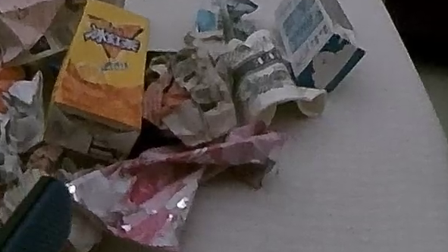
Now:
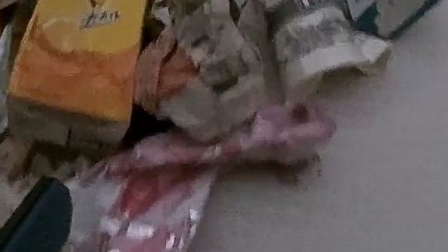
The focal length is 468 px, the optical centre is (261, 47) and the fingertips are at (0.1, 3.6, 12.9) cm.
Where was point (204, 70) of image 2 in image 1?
[194, 94]
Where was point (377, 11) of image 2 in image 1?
[313, 68]
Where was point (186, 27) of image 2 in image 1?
[180, 68]
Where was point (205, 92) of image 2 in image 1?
[194, 111]
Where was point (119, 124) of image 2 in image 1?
[133, 132]
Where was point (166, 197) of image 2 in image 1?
[163, 191]
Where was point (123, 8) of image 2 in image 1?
[130, 61]
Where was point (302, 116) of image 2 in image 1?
[262, 130]
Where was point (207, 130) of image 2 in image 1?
[195, 139]
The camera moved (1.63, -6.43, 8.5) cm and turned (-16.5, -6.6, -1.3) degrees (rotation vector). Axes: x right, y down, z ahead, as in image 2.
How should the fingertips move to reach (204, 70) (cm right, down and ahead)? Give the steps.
In image 1: (194, 94)
Lens distortion: small
Without the rotation = (194, 94) rotated by (16.5, 6.6, 1.3) degrees = (249, -43)
Disparity in y = -43 - 70 = -113 px
Pixels from centre = -43 - 47 = -90 px
Depth = (focal length × move down - pixels from centre × move ahead) / disparity = (468 × (-6.43) - (-90) × 8.5) / (-113) = (-3009.24 - (-765)) / (-113) = -2244.24 / (-113) = 19.9 cm
Right of the camera = (x - centre x) × depth / focal length = (204 - 261) × 19.9 / 468 = -2.4 cm
Down from the camera = (y - centre y) × depth / focal length = (70 - 47) × 19.9 / 468 = 1.0 cm
From the fingertips = (right, down, depth) - fingertips = (-2.4, 1.0, 19.9) - (0.1, 3.6, 12.9) = (-2.5, -2.6, 7.0) cm
If I closed now, would that point be between the fingertips? no
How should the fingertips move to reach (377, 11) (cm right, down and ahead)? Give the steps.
In image 1: (313, 68)
Lens distortion: small
Without the rotation = (313, 68) rotated by (16.5, 6.6, 1.3) degrees = (372, -68)
Disparity in y = -68 - 11 = -79 px
Pixels from centre = -68 - 47 = -115 px
Depth = (focal length × move down - pixels from centre × move ahead) / disparity = (468 × (-6.43) - (-115) × 8.5) / (-79) = (-3009.24 - (-977.5)) / (-79) = -2031.74 / (-79) = 25.7 cm
Right of the camera ≈ 6.5 cm
Down from the camera ≈ -2.1 cm
From the fingertips = (right, down, depth) - fingertips = (6.5, -2.1, 25.7) - (0.1, 3.6, 12.9) = (6.4, -5.7, 12.8) cm
If I closed now, would that point be between the fingertips? no
